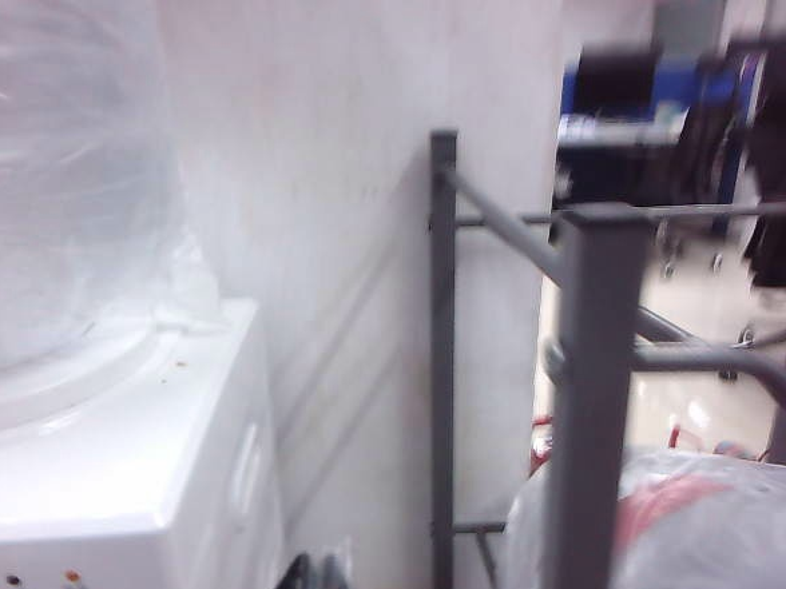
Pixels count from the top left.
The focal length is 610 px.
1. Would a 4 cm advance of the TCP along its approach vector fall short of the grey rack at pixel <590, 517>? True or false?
True.
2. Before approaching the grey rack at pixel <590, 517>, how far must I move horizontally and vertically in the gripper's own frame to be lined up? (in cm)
7.9 cm right, 7.6 cm down.
